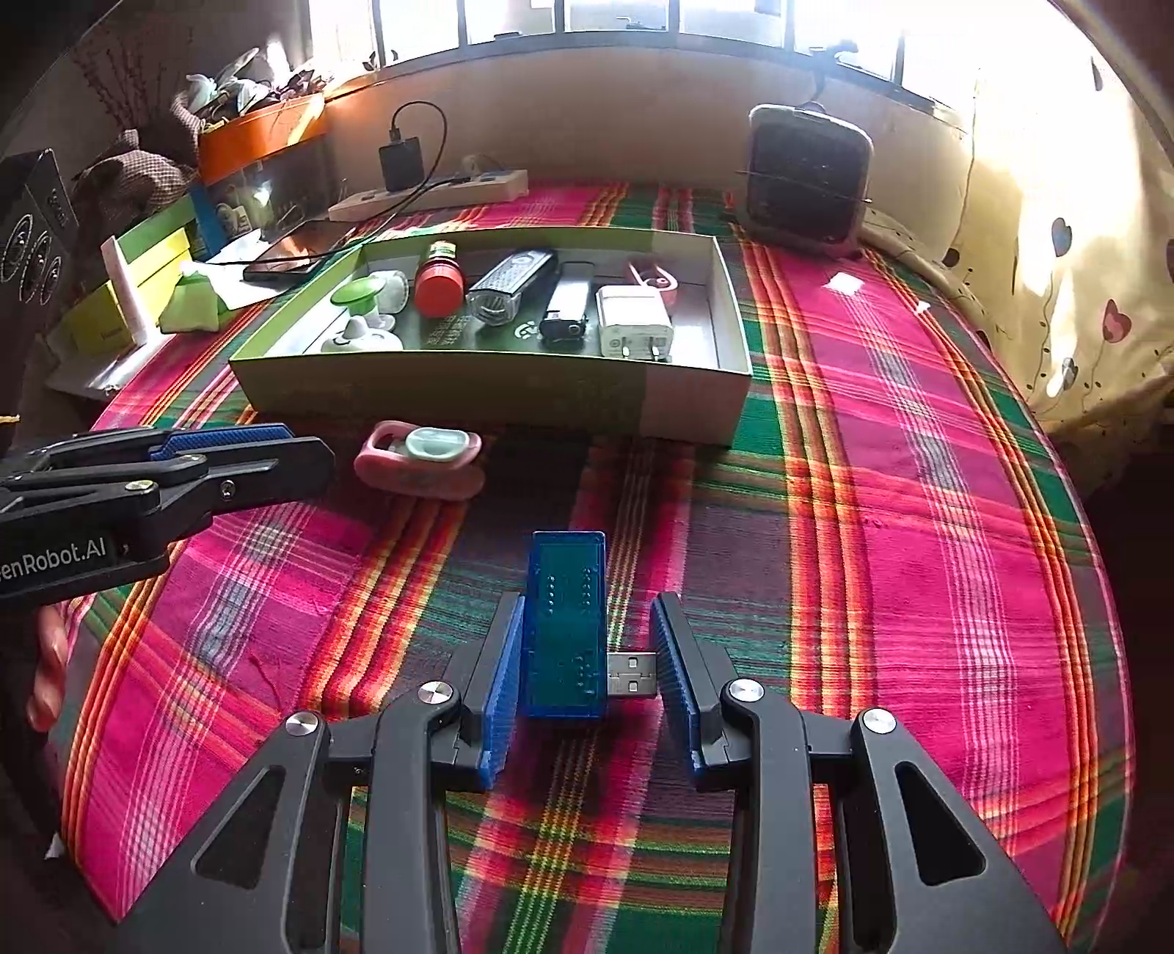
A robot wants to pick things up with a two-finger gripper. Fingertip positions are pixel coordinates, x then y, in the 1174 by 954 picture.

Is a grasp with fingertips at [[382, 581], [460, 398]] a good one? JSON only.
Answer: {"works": false, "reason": "blocked"}

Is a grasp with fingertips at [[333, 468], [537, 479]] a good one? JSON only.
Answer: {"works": true}

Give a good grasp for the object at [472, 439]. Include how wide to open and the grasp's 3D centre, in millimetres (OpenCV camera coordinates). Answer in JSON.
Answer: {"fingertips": [[340, 455], [536, 502]], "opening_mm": 89, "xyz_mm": [-58, -6, 159]}

